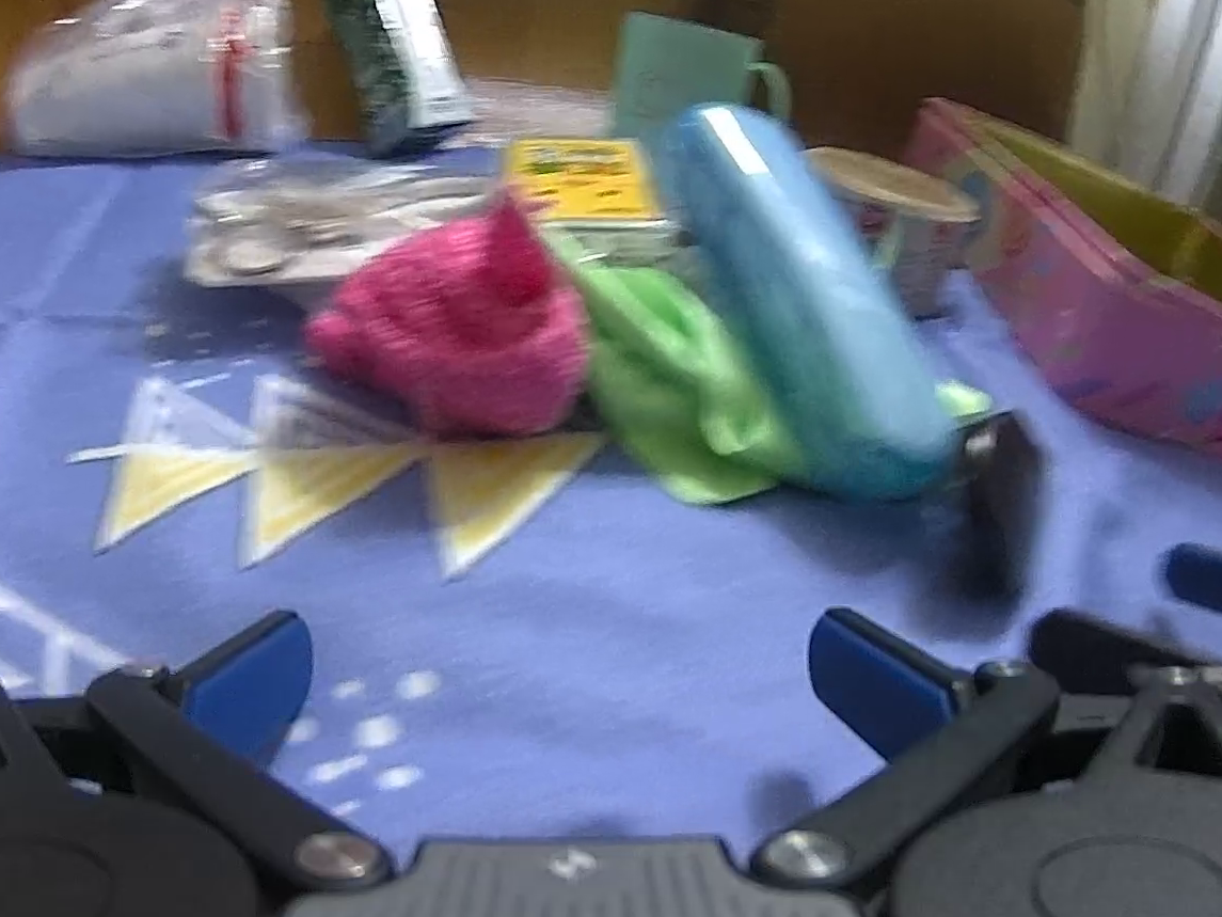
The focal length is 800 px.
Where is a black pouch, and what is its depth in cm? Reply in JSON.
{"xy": [995, 495], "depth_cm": 18.3}
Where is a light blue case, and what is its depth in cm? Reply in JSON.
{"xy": [798, 298], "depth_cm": 21.7}
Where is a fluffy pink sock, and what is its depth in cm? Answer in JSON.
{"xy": [461, 330], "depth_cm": 19.0}
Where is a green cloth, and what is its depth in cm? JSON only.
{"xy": [669, 381], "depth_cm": 22.1}
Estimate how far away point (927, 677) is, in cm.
10.1
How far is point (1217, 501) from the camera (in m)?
0.27
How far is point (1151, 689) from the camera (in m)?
0.08
